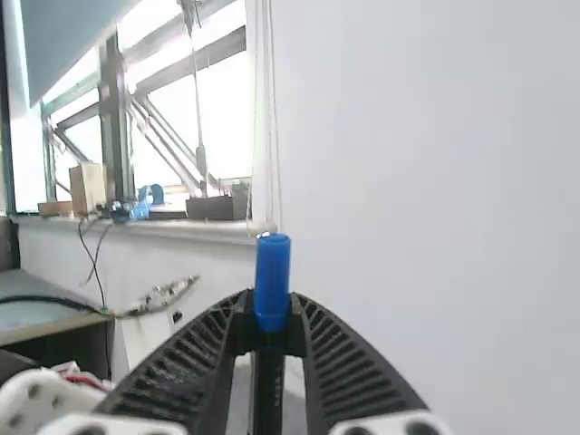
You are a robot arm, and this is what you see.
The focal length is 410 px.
Say the depth of the blue pen at x=273, y=282. Give it in cm.
Answer:
It's 12.1 cm away.
Guess how far the spot at pixel x=381, y=16 is from the lens. Give it in cm.
Answer:
The depth is 59.5 cm.
I'd like the distance from the camera to the spot at pixel x=383, y=218. Give it in cm.
Answer:
It's about 62.7 cm away.
Verify: the spot at pixel x=339, y=64 has smaller depth from the camera than the spot at pixel x=497, y=130.
Answer:
Nope.
